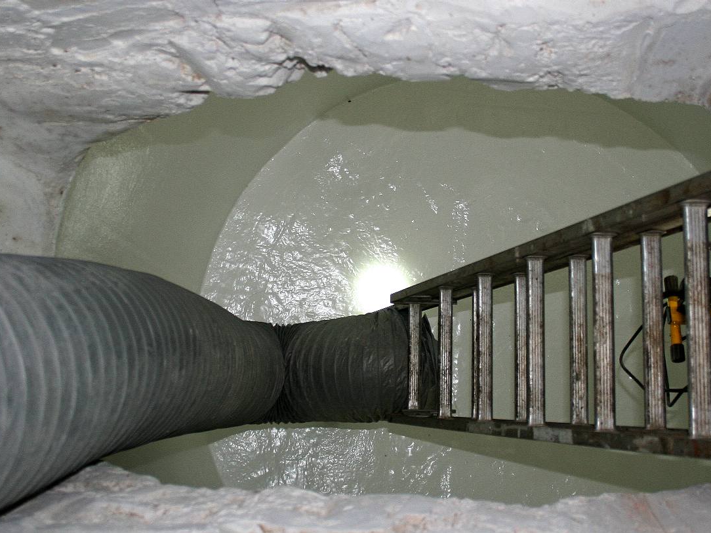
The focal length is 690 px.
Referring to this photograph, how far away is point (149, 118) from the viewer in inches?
55.5

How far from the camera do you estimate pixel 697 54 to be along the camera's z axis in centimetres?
108

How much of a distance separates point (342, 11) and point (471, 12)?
0.19 m

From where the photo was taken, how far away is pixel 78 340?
0.95 m

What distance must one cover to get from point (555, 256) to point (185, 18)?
77 centimetres

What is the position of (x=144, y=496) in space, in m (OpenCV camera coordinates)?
(-0.37, 0.41, 1.23)

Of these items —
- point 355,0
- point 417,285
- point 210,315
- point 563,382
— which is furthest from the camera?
point 563,382

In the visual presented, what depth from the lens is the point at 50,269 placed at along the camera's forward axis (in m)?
1.02

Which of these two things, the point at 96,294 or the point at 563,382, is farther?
the point at 563,382

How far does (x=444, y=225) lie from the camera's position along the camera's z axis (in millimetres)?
2500

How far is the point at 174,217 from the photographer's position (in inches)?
87.9

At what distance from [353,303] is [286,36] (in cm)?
152

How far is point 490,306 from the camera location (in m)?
1.48

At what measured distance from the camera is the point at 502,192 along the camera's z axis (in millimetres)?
2491

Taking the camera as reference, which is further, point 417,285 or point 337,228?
point 337,228

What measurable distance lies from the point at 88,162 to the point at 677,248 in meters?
1.87

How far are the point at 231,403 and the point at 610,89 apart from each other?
37.9 inches

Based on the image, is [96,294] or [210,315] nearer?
[96,294]

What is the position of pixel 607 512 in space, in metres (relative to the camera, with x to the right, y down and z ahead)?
(0.42, 0.41, 1.13)

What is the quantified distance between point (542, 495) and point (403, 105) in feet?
4.83

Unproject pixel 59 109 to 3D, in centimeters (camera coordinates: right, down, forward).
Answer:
(-57, -31, 136)

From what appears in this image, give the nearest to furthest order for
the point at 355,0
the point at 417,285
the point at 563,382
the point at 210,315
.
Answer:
the point at 355,0 → the point at 210,315 → the point at 417,285 → the point at 563,382

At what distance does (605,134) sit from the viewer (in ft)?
8.02
